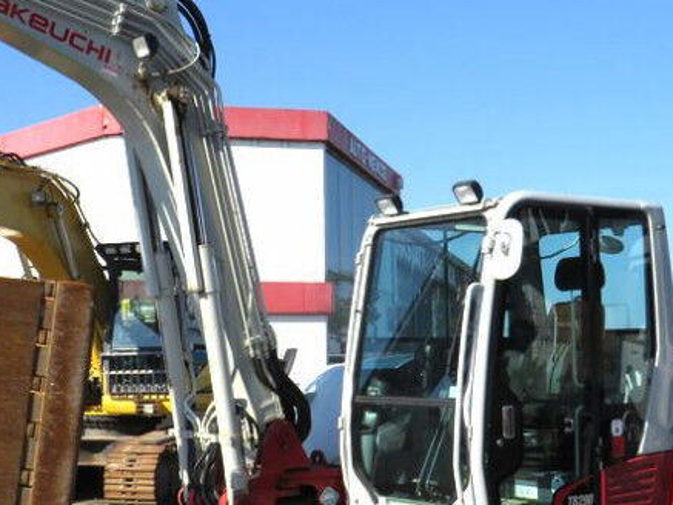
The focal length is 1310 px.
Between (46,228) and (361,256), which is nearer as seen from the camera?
(361,256)

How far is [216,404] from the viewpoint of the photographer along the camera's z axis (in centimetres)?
662

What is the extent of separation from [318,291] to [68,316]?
916 inches

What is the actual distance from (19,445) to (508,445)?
2451 mm

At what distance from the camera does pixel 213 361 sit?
662 cm

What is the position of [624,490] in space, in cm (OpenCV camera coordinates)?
(154, 128, 712)

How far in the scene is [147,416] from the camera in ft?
53.1

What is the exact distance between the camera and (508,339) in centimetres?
662

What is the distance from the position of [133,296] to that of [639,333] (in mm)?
12748

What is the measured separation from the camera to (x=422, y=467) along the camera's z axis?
672 centimetres

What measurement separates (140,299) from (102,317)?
1122 mm

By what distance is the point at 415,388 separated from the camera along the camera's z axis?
686 cm

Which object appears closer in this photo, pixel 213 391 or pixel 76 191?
pixel 213 391

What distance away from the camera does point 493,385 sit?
254 inches

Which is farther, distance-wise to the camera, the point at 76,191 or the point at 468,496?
the point at 76,191

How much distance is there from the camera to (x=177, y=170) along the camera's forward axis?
661 centimetres

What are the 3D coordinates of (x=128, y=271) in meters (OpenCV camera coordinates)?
(-2.69, 0.25, 16.78)

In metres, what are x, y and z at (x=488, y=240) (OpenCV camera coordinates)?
(0.76, -0.06, 6.57)

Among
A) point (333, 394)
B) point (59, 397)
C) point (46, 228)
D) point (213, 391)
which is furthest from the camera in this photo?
point (46, 228)

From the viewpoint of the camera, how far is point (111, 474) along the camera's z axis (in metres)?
14.8

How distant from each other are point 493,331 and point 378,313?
0.80 meters

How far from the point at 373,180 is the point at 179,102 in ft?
92.1

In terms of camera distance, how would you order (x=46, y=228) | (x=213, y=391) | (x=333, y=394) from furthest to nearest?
(x=46, y=228) → (x=333, y=394) → (x=213, y=391)
